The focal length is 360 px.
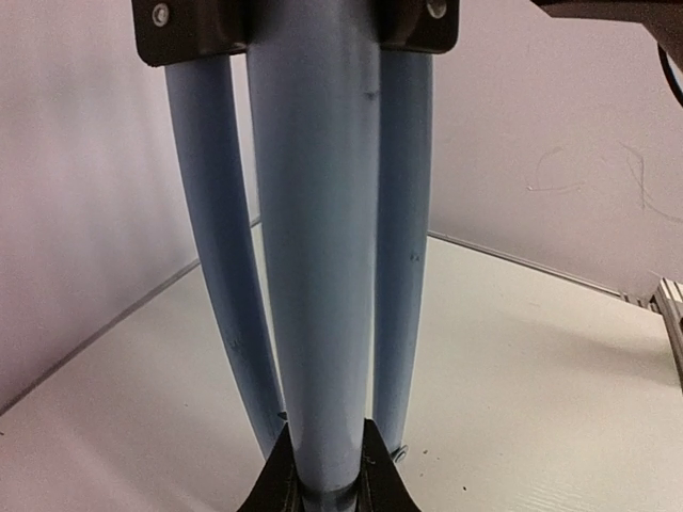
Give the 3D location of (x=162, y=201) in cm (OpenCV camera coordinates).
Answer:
(-22.9, -6.6, 45.2)

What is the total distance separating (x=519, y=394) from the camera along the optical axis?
1.082 feet

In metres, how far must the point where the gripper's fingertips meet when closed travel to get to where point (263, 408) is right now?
0.022

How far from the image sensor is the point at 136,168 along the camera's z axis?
397mm

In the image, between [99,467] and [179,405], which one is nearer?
[99,467]

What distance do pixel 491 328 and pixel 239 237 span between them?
0.416 meters

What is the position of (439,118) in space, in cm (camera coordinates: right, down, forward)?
(17.1, -20.8, 53.6)

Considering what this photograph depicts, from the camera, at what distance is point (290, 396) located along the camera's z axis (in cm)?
6.1

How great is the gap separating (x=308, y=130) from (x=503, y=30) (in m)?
0.552

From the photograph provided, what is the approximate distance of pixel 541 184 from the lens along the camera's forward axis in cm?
50.5

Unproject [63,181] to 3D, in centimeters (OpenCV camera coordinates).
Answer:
(-28.9, -7.3, 31.1)

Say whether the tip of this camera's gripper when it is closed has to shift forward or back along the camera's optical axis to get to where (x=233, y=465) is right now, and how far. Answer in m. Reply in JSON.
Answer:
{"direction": "forward", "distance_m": 0.173}

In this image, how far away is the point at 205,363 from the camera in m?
0.361

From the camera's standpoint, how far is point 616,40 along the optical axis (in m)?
0.346

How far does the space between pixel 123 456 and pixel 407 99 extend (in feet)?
1.164

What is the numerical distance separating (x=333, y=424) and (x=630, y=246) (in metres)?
0.649

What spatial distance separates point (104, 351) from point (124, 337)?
0.032 meters

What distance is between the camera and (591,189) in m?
0.466

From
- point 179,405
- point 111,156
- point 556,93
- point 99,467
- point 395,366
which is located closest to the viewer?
point 395,366

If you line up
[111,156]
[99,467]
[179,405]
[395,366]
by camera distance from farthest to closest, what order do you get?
1. [111,156]
2. [179,405]
3. [99,467]
4. [395,366]

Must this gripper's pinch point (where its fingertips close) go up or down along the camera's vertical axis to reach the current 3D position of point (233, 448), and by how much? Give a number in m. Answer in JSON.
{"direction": "down", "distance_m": 0.124}

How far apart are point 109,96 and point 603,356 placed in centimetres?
67.8

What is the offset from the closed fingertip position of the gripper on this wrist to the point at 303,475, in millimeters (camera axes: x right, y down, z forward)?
(-6, -5, -27)

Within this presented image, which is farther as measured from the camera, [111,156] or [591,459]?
[111,156]

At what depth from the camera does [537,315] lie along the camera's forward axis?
43.2 cm

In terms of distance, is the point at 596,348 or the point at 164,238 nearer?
the point at 596,348

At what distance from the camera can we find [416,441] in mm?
292
